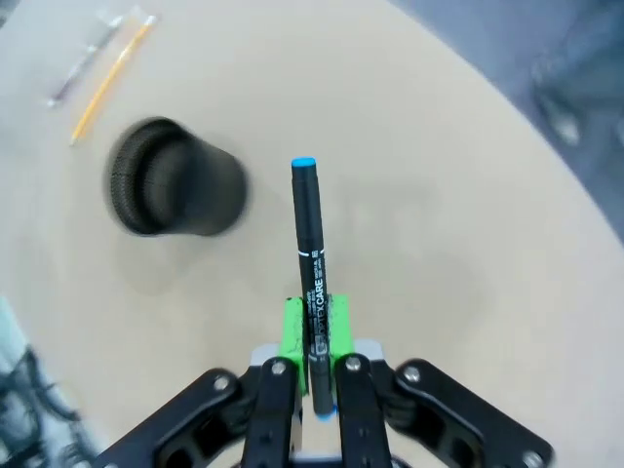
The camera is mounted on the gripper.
Please compare point [503, 329] and point [128, 254] and say which is nearer to the camera. Tell me briefly. That would be point [503, 329].
What depth would a depth sensor at the camera report for point [160, 39]? Measure in cm. Tell me briefly. I'd say 32 cm.
How much distance separates the camera from point [91, 339]? Measure in cm. Tell me briefly. Around 34 cm.
Estimate the true distance between point [91, 339] and point [141, 261]. Measure in cm. Tell me briefly. About 12 cm, straight-line.
Checking: how far is point [48, 315] from my camera right now? Measure in cm. Tell me briefly. Approximately 34 cm.
Camera distance of point [141, 261]? Measure in cm. Tell me briefly. 32 cm from the camera.
Now find how far point [139, 280] is from point [128, 254]. Measure in cm. Tell me briefly. Around 3 cm, point to point.
Camera-to-point [139, 280] range? Measure in cm. Tell me briefly. About 32 cm from the camera.
